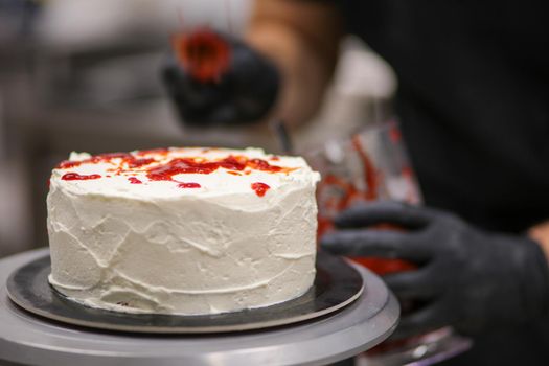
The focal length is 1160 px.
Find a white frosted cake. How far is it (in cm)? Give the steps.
Location: (183, 229)
Edges: (49, 231), (315, 227)
Size in pixels = sqrt((315 - 49)^2 + (231 - 227)^2) = 266 px
Real size ≈ 20.0 cm
Depth = focal length * real size / size in pixels = 1160 * 20.0 / 266 = 87.2 cm
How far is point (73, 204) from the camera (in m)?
0.875
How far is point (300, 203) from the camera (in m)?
0.912
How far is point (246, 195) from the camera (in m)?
0.865
